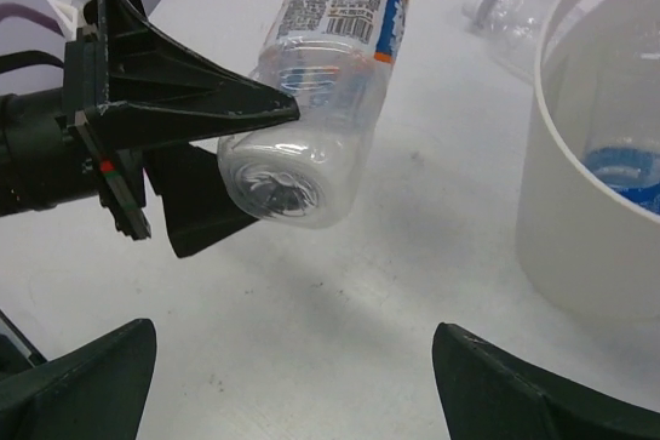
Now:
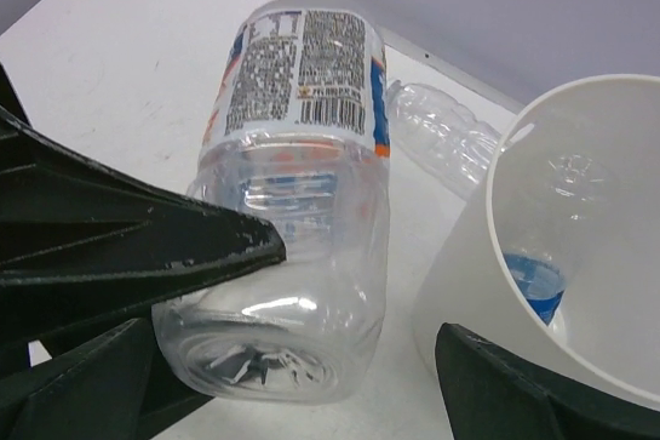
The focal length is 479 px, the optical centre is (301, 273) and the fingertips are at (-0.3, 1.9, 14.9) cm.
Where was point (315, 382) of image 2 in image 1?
[313, 206]
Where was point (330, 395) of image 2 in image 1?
[323, 218]
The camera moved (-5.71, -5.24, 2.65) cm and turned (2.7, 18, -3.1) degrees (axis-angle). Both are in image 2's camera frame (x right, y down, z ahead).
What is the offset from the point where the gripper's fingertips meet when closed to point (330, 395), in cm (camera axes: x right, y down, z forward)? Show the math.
Same point in image 1: (323, 218)
Lens distortion: small
Corrected for the turn = (323, 218) rotated by (-2.7, -18, 3.1) degrees = (172, 237)
Shift in x = 172 - 330 = -158 px
Pixels from centre = 172 - 301 = -129 px
Depth = (focal length · move right - pixels from centre · move ahead) / shift = (479 · (-5.71) - (-129) · 2.65) / (-158) = (-2735.09 - (-341.85)) / (-158) = -2393.24 / (-158) = 15.1 cm
Right of the camera = (x - centre x) · depth / focal length = (330 - 301) · 15.1 / 479 = 0.9 cm
Down from the camera = (y - centre y) · depth / focal length = (395 - 273) · 15.1 / 479 = 3.8 cm
From the fingertips = (right, down, depth) - fingertips = (0.9, 3.8, 15.1) - (-0.3, 1.9, 14.9) = (1.2, 1.9, 0.2) cm
Between the fingers? maybe
